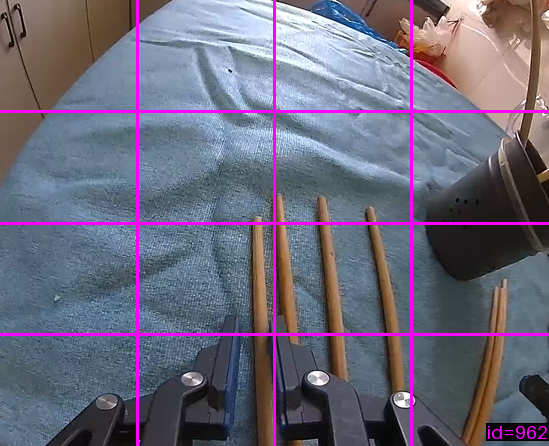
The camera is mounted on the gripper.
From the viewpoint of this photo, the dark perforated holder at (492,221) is 13.8 centimetres away.
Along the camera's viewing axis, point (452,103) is 35.8 centimetres out.
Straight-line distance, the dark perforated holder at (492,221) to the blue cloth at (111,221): 22.3 centimetres.
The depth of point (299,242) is 15.4 centimetres.
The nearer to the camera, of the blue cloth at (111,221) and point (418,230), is the blue cloth at (111,221).
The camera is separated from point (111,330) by 10.5 centimetres.
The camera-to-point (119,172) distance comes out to 14.1 centimetres.
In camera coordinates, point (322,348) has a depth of 13.1 centimetres.
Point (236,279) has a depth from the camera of 13.5 centimetres.
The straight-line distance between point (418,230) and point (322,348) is 11.8 centimetres.
